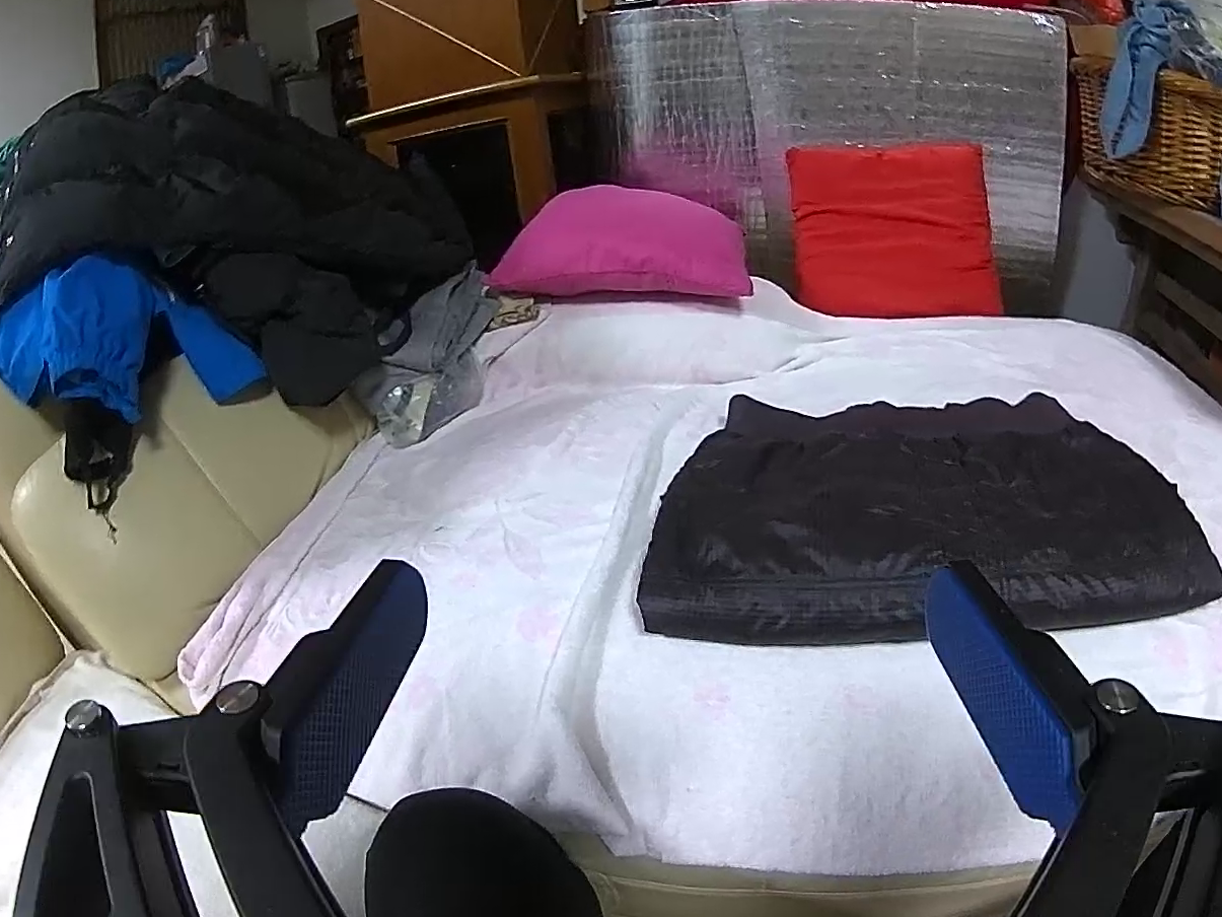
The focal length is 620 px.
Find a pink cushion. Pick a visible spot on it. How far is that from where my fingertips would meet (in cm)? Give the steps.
Where the fingertips would meet: pixel (670, 551), depth ~ 13.1 cm
Pink cushion: pixel (592, 239), depth ~ 92.5 cm
Forward = object depth - fingertip depth = 92.5 - 13.1 = 79.4 cm
Right of the fingertips ~ -12.0 cm
Down from the fingertips ~ -26.3 cm
Straight-line distance = sqrt(forward**2 + right**2 + down**2) = sqrt(79.4**2 + (-12.0)**2 + (-26.3)**2) = 84.5 cm
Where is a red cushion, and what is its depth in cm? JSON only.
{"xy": [890, 230], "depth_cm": 111.0}
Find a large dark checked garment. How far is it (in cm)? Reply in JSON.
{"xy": [795, 527], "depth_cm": 48.4}
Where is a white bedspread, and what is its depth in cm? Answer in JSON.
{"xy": [756, 757], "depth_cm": 38.4}
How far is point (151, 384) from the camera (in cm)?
54.7
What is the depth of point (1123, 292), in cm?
119.5
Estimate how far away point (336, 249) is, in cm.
71.2
